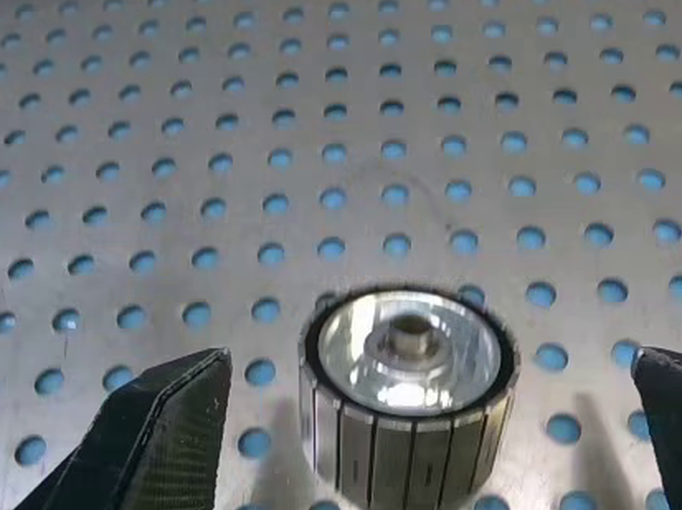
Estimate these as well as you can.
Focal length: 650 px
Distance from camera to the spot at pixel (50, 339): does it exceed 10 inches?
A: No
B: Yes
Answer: A
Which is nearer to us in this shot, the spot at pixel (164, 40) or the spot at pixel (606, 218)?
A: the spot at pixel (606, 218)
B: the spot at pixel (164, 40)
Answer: A
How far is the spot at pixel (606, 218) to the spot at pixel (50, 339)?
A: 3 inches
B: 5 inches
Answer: B
